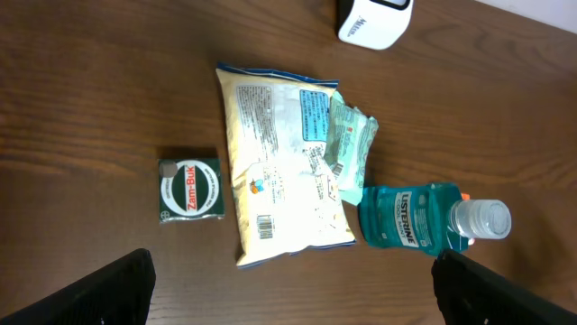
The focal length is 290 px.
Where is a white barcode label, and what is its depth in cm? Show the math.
Pixel: (265, 226)
Edge pixels: (265, 215), (265, 238)
Size in pixels = 238 − 215 = 23 px
Real size ≈ 2.4 cm
Distance from the camera = focal length × real size / size in pixels = 290 × 2.4 / 23 = 30.3 cm
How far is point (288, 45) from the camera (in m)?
0.386
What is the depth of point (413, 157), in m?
0.430
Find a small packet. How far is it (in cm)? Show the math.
Pixel: (353, 129)
Edge pixels: (344, 200), (355, 108)
Size in pixels = √((355 − 344)² + (200 − 108)²) = 93 px
Real size ≈ 11.6 cm
Distance from the camera = focal length × real size / size in pixels = 290 × 11.6 / 93 = 36.2 cm
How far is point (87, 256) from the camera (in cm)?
27.3
